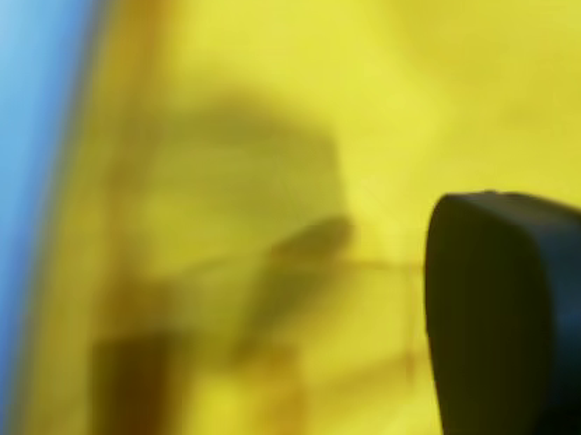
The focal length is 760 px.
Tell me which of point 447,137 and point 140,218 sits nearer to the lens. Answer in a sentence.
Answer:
Point 140,218 sits closer.
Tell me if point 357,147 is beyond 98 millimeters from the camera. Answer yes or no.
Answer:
yes
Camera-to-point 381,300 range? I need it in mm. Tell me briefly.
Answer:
About 131 millimeters from the camera.
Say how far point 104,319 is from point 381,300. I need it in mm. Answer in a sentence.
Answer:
It comes to 47 millimeters.
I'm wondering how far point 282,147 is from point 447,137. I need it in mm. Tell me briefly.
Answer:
Straight line: 31 millimeters.
